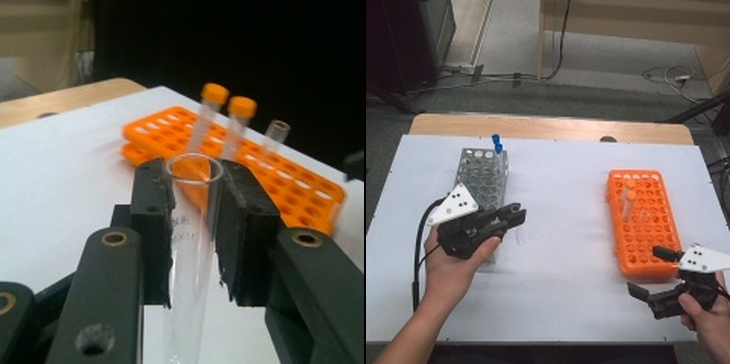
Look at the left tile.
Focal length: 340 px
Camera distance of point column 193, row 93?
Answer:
136.7cm
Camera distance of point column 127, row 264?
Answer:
6.5cm
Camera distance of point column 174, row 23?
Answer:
131.0cm
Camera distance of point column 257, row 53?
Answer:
115.5cm
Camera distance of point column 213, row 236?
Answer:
9.8cm
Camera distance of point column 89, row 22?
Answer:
173.3cm
